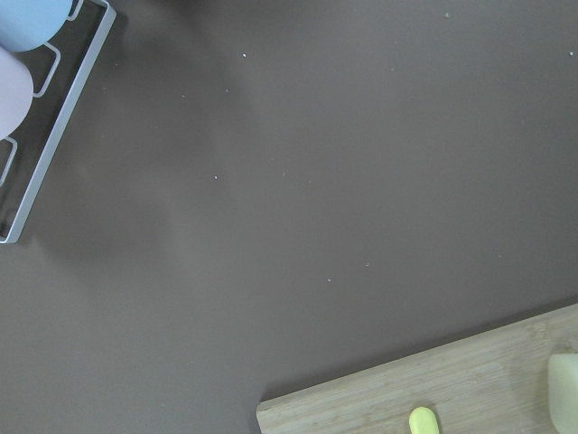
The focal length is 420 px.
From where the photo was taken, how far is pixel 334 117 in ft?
1.220

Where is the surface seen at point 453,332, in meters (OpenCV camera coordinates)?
(0.142, 0.098, 0.364)

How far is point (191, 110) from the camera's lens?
37.5 centimetres

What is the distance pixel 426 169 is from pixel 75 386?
364 millimetres

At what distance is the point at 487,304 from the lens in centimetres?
36.4

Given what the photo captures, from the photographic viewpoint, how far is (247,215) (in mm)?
371

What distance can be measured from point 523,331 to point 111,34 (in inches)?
17.31

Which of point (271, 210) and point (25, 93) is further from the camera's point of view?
point (271, 210)

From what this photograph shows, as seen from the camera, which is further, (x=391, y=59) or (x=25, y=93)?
(x=391, y=59)

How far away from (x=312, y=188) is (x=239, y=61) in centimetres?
13.0

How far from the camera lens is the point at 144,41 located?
1.239 ft

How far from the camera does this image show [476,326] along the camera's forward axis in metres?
0.364

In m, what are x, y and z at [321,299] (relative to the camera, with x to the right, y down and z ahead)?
(0.028, 0.070, 0.368)

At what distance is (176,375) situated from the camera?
1.211 feet

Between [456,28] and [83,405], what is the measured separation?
0.469 metres

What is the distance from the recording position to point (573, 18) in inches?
14.54

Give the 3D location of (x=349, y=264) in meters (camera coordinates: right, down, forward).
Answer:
(0.053, 0.039, 0.368)

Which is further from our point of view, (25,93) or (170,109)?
(170,109)

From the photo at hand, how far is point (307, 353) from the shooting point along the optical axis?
36.7 cm

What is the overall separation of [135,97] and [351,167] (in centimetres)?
20.4

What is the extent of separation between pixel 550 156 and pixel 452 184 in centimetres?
9.0
